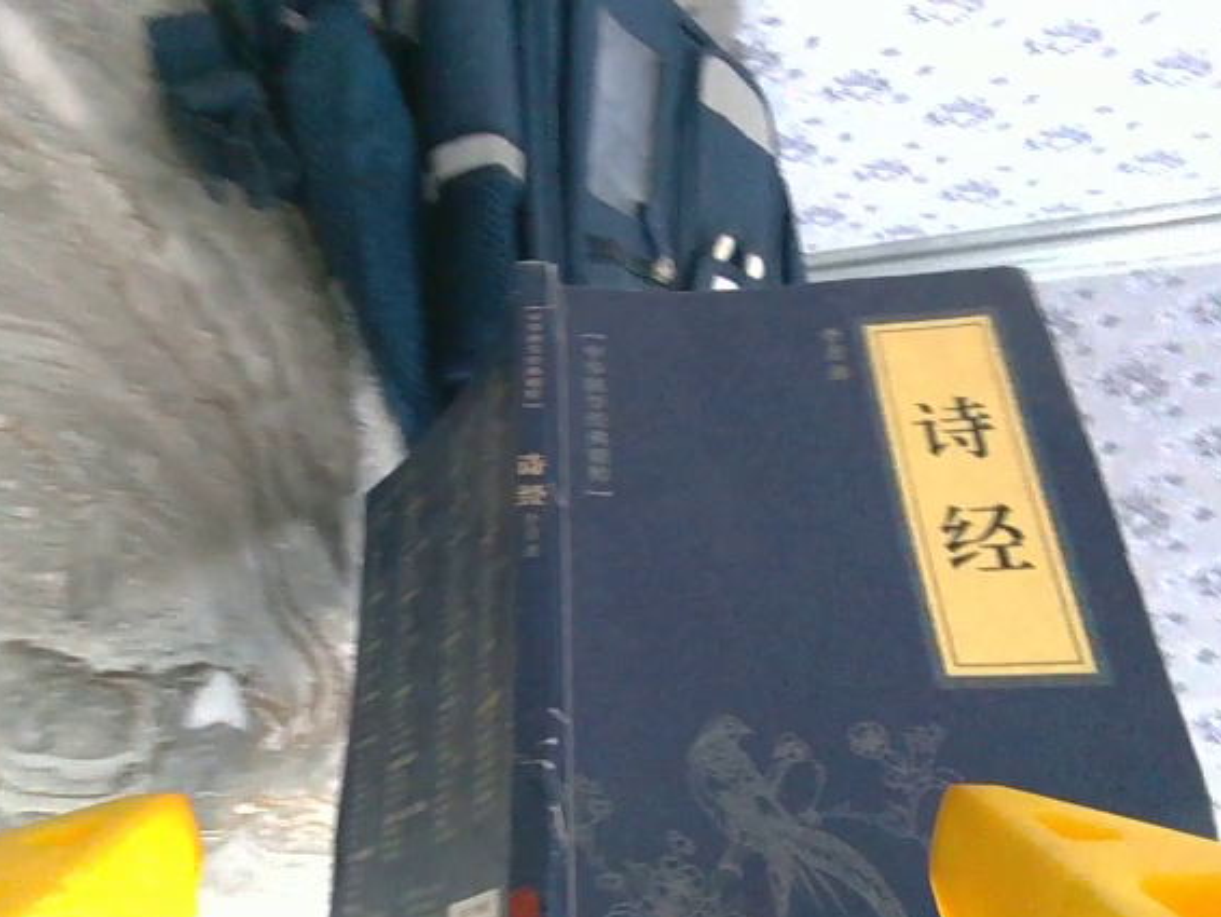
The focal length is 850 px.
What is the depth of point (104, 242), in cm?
22.6
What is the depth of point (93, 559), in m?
0.224
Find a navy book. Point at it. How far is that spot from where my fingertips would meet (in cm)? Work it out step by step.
Where the fingertips would meet: pixel (551, 831), depth ~ 9.3 cm
Navy book: pixel (747, 570), depth ~ 17.8 cm
Forward = object depth - fingertip depth = 17.8 - 9.3 = 8.5 cm
Right of the fingertips ~ 4.3 cm
Down from the fingertips ~ -2.3 cm
Distance = sqrt(forward**2 + right**2 + down**2) = sqrt(8.5**2 + 4.3**2 + (-2.3)**2) = 9.8 cm
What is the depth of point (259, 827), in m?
0.275
